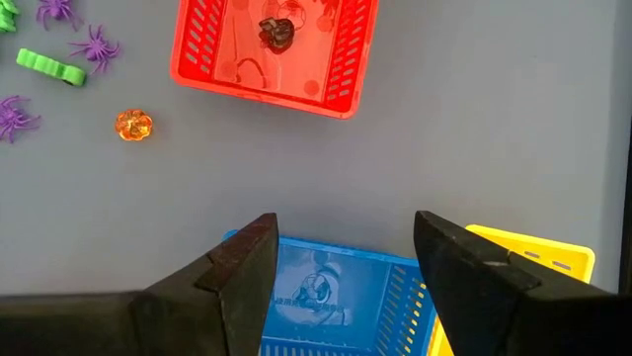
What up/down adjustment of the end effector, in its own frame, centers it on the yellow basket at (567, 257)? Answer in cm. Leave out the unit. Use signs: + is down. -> 9.3
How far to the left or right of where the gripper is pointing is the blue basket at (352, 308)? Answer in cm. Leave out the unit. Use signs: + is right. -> 2.1
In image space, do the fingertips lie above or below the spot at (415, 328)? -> above
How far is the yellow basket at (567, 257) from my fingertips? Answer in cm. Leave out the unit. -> 24.1
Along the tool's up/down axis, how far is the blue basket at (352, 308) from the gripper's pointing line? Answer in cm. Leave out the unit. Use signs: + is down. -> 14.4
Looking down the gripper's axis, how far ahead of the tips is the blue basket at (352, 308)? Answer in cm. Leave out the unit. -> 11.8
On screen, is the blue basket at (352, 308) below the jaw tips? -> yes
